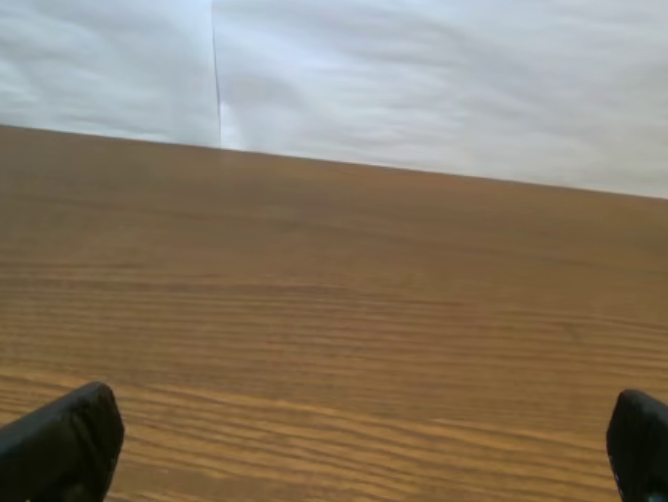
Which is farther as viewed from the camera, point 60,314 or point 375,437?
point 60,314

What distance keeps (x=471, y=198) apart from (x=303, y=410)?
0.35 meters

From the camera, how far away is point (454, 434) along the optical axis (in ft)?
0.97

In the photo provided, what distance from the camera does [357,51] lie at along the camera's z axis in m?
0.57

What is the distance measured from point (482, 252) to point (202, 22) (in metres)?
0.40

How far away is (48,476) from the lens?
3.12 inches

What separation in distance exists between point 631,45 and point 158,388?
0.56m

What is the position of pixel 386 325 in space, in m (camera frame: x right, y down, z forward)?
(0.040, 0.056, 0.380)

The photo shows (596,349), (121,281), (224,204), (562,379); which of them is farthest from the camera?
(224,204)

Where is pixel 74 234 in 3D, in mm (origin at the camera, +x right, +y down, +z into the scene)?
(-233, -15, 469)

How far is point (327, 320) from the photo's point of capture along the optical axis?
1.256 feet

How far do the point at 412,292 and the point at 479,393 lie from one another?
0.367 feet

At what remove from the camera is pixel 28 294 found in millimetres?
394

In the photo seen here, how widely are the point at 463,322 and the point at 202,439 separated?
0.682 ft

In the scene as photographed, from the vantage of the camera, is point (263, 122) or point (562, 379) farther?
point (263, 122)

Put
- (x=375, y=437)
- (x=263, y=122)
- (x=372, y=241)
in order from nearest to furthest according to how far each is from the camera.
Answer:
1. (x=375, y=437)
2. (x=372, y=241)
3. (x=263, y=122)

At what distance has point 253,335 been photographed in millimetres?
365

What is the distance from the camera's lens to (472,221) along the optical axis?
52.5 cm

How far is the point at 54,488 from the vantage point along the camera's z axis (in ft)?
0.27

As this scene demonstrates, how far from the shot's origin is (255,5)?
0.56 m

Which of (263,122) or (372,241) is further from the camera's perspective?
(263,122)

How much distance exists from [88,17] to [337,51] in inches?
11.32

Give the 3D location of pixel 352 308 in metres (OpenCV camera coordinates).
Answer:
(0.015, 0.045, 0.397)
